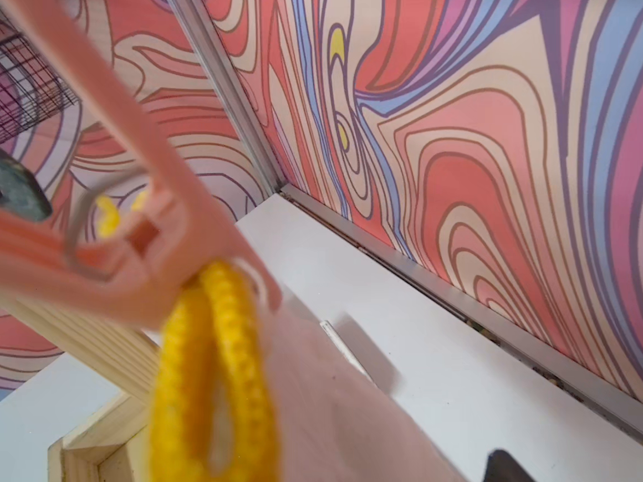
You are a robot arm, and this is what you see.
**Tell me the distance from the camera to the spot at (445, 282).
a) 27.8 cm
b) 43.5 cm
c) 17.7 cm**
b) 43.5 cm

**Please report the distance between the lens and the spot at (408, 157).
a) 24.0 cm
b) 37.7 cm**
b) 37.7 cm

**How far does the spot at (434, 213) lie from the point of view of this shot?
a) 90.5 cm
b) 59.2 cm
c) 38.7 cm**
c) 38.7 cm

